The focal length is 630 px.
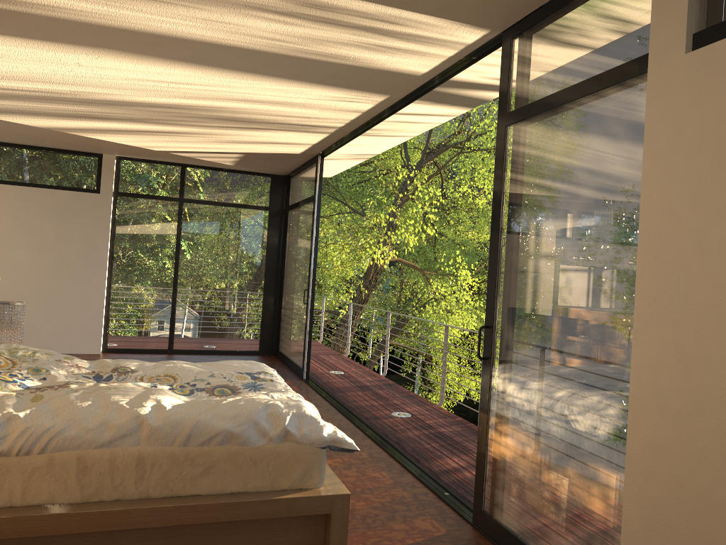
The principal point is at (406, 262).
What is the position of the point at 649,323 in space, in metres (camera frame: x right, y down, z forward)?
(0.79, 0.20, 2.05)

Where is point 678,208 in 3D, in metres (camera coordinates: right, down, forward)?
(0.85, -0.17, 1.97)

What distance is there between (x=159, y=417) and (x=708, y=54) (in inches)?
95.2

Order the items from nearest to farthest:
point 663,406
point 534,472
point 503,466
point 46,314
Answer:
point 663,406
point 534,472
point 503,466
point 46,314

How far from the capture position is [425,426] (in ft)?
16.6

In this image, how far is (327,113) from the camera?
189 inches

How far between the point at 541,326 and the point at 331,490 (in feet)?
3.78

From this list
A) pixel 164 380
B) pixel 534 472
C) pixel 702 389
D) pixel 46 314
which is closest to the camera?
pixel 702 389

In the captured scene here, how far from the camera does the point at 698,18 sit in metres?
1.99

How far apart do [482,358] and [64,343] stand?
6.43 metres

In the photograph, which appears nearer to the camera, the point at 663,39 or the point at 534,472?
the point at 663,39

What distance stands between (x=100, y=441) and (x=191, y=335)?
603 centimetres

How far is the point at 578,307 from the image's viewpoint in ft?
8.07

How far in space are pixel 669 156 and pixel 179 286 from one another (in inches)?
287

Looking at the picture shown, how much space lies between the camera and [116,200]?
311 inches

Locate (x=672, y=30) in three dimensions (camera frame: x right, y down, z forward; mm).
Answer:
(867, -759, 2044)

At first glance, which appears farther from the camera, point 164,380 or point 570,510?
point 164,380

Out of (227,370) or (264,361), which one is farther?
(264,361)

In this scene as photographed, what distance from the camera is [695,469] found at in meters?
1.84

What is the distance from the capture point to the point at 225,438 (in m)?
2.61

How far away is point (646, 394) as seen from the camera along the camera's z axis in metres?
2.04

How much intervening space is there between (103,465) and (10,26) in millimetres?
1830

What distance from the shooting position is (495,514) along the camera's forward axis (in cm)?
293
